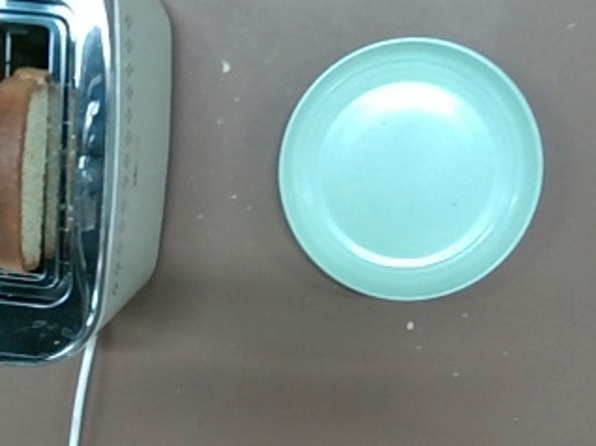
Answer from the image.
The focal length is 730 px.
**Question:** What's the straight distance from the spot at (255, 398) over to the spot at (233, 210) (meters)? Just the number.
**Answer:** 0.160

**Question:** depth of the spot at (578, 25)
(Unit: meters) Just the number.
**Answer:** 0.561

**Question:** Find out if the spot at (255, 398) is farther than 1.5m from the camera
**Answer:** No.

**Question:** Would you say the spot at (109, 233) sits under 1m away from the camera?
**Answer:** Yes.

**Question:** At what distance from the camera does the spot at (195, 340) appear (meters)? Just the number.
**Answer:** 0.600

**Question:** Estimate how far the spot at (488, 115) lies from the spot at (428, 214) in the physical scene. (Unit: meters) Just the number.
**Answer:** 0.087

**Question:** How far is the spot at (428, 214) from me, looking through this camera (meters)? Just the number.
**Answer:** 0.575

